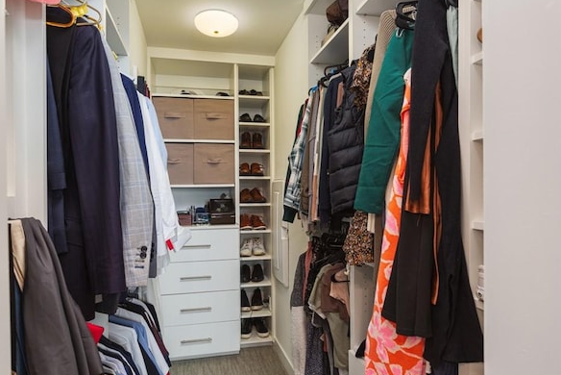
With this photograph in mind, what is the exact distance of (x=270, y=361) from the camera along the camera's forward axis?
8.00 feet

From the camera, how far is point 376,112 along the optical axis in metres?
0.96

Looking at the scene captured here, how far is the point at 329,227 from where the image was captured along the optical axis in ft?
4.67

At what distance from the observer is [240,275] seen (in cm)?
276

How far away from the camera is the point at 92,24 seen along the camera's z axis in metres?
0.90

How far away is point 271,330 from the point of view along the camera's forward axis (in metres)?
2.76

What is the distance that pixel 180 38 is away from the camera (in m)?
2.39

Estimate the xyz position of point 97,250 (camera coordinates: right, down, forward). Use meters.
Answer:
(-0.46, 0.16, 0.78)

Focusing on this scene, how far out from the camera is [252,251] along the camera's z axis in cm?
275

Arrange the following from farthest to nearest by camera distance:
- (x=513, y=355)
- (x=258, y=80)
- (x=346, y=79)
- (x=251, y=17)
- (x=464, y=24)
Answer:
(x=258, y=80), (x=251, y=17), (x=346, y=79), (x=464, y=24), (x=513, y=355)

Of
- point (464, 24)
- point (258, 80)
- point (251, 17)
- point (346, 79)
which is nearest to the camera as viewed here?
point (464, 24)

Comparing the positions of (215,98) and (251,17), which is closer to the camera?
(251,17)

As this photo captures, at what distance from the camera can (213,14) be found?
196 cm

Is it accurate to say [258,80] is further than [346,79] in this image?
Yes

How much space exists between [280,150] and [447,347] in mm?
1937

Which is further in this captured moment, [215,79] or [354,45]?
[215,79]

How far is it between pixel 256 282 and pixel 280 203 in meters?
0.81

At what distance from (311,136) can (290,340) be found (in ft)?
4.86

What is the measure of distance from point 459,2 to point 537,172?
25.0 inches

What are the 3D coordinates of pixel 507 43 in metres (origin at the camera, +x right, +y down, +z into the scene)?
(0.27, -0.17, 0.40)

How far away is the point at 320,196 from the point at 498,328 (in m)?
0.93

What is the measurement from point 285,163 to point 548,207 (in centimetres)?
207

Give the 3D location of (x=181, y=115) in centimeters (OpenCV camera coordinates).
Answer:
(-79, -56, 252)
